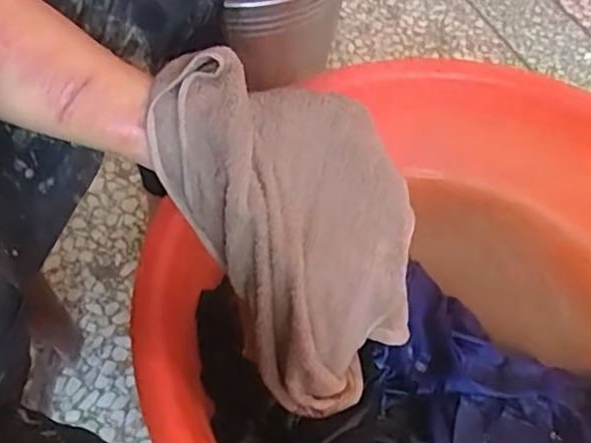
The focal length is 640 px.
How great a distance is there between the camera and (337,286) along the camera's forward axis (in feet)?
1.67

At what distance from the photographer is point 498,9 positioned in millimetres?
1243

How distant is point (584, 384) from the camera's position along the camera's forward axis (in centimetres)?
72.6

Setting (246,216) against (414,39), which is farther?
(414,39)

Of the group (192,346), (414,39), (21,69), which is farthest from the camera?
(414,39)

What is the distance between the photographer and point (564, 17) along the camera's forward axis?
1.26 metres

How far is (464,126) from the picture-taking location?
0.86 m

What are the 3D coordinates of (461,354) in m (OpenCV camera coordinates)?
(0.180, 0.145, 0.693)

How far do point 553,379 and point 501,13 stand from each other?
794mm

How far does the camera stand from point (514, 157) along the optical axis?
0.84 meters

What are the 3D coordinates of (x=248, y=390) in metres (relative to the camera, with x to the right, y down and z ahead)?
(-0.049, 0.174, 0.654)

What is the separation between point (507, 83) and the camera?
31.70 inches

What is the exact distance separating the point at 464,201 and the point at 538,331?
7.89 inches

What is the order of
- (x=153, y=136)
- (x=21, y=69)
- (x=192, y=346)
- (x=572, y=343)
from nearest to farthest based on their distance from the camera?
(x=21, y=69)
(x=153, y=136)
(x=192, y=346)
(x=572, y=343)

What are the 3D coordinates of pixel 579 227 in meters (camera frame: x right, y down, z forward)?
(0.366, 0.008, 0.825)

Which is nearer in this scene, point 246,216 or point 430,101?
point 246,216

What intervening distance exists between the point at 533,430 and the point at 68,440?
48.9cm

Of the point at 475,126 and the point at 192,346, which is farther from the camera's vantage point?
the point at 475,126

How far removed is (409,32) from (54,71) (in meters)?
0.89

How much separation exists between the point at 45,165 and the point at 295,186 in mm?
203

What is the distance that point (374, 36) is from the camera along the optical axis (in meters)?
1.17

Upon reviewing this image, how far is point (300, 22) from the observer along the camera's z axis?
32.21 inches

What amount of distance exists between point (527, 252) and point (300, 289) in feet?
1.57
